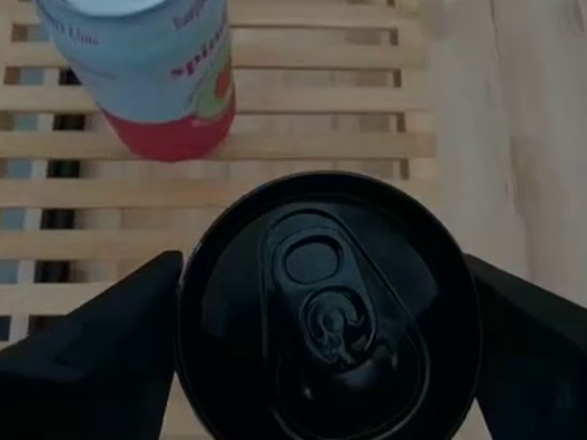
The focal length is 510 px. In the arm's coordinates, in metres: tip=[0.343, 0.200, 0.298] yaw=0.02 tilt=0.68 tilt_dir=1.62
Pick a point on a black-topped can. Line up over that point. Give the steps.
Black-topped can: pixel (330, 347)
Going straight down, the gripper lands at: (329, 281)
Error right in the image ≈ -0.001 m
Error up in the image ≈ -0.014 m
Image right, in the arm's axes = (cos(yaw), sin(yaw)) = (cos(0.02), sin(0.02)) = (1.000, 0.020)
Image up, in the arm's axes = (-sin(yaw), cos(yaw)) = (-0.020, 1.000)
Move = error right · image right + error up · image up = -0.001 · (1.000, 0.020) + (-0.014) · (-0.020, 1.000) = (-0.001, -0.014) m
New position = tip + move = (0.343, 0.200) + (-0.001, -0.014) = (0.342, 0.186) m
Length of the move = √((-0.001)² + (-0.014)²) = 0.014 m
Lined up to begin with (within 0.02 m)? 0.014 < 0.02, so yes
